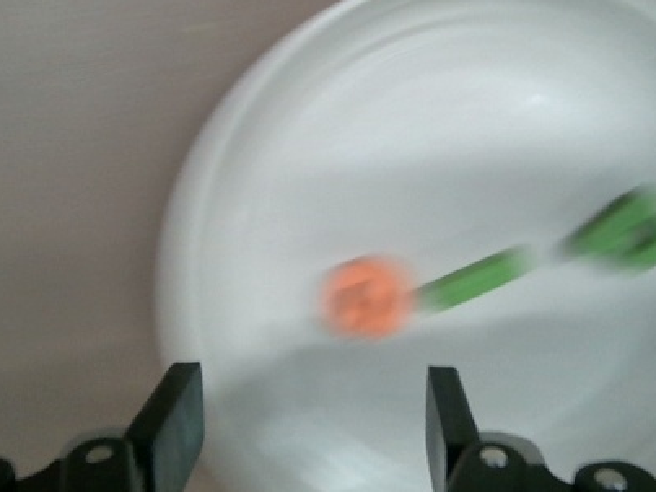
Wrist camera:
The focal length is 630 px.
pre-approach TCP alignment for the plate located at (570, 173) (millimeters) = 82 to the right, then 52 up
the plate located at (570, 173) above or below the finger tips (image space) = above
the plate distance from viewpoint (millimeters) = 210
